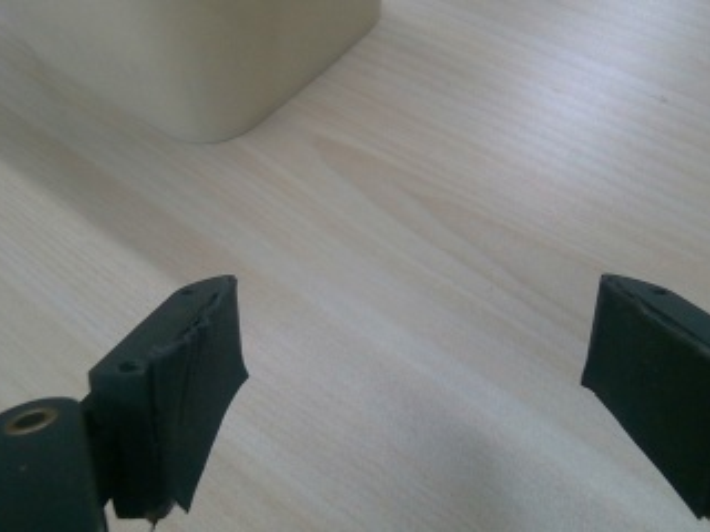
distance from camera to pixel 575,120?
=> 215 mm
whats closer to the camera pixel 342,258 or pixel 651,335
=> pixel 651,335
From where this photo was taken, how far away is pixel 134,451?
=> 67 mm
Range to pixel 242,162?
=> 203 mm
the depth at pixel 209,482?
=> 141 mm
